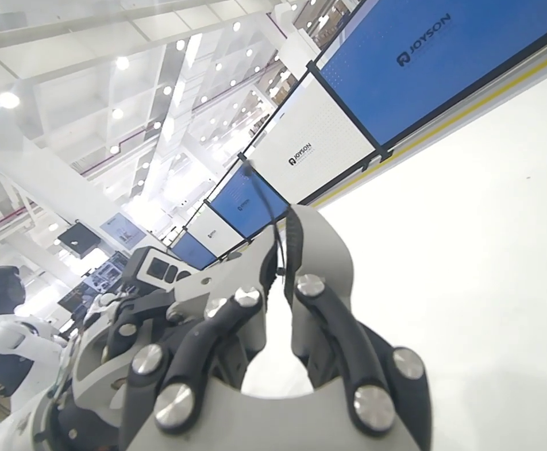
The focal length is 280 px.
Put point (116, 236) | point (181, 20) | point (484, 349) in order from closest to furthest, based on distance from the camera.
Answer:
point (484, 349) → point (116, 236) → point (181, 20)

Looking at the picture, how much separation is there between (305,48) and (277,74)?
0.97 m

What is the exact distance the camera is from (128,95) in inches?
255.62

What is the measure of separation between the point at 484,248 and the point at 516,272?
4.1 centimetres

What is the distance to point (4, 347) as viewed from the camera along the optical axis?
1.17 metres

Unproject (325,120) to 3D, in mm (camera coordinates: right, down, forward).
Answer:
(520, -986, 2457)

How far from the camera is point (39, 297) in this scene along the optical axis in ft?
22.20

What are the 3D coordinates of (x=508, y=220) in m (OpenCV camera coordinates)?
(0.223, -0.004, 0.234)

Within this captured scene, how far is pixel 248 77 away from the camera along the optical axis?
24.569 feet

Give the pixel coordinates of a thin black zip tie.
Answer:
[263,201]

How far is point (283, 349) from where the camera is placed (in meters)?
0.36

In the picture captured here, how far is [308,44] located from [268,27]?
4.140 feet

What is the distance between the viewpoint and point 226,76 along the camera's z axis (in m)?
7.33

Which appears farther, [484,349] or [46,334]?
[46,334]

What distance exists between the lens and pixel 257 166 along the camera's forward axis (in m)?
3.08

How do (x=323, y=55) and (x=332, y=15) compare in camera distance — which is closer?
(x=323, y=55)

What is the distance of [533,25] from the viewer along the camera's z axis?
5.071ft

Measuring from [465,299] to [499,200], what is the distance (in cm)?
12.5
